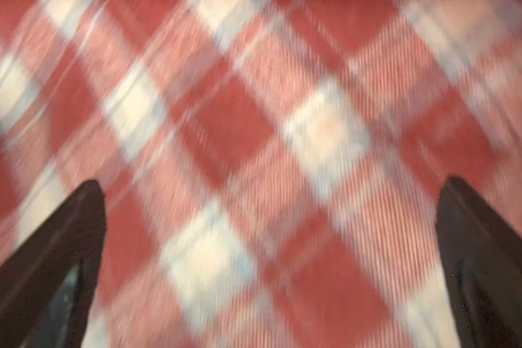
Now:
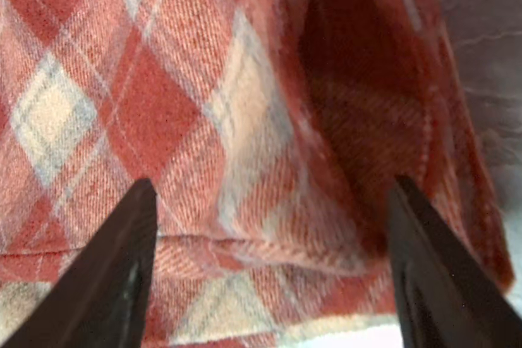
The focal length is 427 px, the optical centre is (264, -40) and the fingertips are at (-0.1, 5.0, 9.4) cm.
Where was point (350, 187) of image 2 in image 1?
out of view
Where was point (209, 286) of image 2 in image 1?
out of view
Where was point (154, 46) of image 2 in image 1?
[349, 240]
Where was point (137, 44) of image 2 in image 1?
[324, 228]
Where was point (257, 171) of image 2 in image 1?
out of view
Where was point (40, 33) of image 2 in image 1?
[209, 179]
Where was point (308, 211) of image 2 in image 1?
out of view
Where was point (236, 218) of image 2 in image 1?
out of view
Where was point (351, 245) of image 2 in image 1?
out of view
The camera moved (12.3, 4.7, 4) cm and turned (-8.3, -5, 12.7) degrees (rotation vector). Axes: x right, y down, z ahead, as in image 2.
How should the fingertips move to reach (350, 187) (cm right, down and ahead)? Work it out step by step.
Same point in image 1: out of view, so can't triangulate
Estimated depth ~ 11.6 cm
Right of the camera ~ 2.3 cm
Down from the camera ~ 5.8 cm
Offset = (right, down, depth) - fingertips = (2.3, 5.8, 11.6) - (-0.1, 5.0, 9.4) = (2.4, 0.8, 2.2) cm
Between the fingers? no
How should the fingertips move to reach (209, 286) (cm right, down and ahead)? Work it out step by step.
Same point in image 1: out of view, so can't triangulate
Estimated depth ~ 15.4 cm
Right of the camera ~ -2.0 cm
Down from the camera ~ 11.0 cm
Offset = (right, down, depth) - fingertips = (-2.0, 11.0, 15.4) - (-0.1, 5.0, 9.4) = (-1.9, 6.0, 6.0) cm
Between the fingers? no
